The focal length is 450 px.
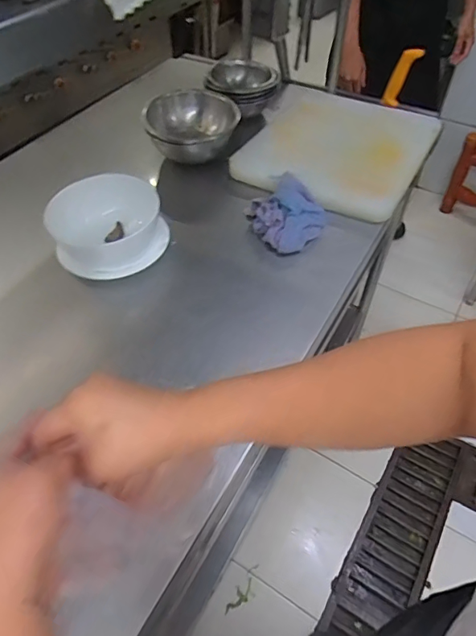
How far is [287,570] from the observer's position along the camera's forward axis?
4.128 ft

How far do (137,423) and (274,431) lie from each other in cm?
10.0

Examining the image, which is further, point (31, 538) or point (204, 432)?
point (204, 432)

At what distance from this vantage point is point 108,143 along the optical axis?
49.41 inches

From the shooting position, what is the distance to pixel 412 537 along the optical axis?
131.8 cm

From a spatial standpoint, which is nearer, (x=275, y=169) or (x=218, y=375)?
(x=218, y=375)

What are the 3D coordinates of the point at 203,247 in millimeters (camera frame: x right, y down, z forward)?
(-66, -133, 847)

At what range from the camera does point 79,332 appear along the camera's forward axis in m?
0.794

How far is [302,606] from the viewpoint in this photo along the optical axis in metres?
1.213

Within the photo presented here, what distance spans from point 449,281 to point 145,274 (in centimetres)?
174.9

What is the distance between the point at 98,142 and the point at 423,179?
5.821ft

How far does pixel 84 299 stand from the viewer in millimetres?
780

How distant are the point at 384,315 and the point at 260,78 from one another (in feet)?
3.497

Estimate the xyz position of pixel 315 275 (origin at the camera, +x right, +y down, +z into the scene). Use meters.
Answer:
(0.133, -0.072, 0.770)

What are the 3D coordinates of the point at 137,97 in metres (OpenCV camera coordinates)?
(-0.275, -0.601, 1.225)

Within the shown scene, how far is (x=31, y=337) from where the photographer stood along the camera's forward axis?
0.774 meters

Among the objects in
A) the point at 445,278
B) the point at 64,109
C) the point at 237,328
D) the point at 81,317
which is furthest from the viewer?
the point at 445,278

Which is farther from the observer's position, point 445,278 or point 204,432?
point 445,278

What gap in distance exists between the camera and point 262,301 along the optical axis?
73.0 centimetres

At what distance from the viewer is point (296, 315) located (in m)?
0.728

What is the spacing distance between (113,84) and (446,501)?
2.051 metres

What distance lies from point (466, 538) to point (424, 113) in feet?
3.823

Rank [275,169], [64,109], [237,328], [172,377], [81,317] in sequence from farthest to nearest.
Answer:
[64,109]
[275,169]
[81,317]
[237,328]
[172,377]
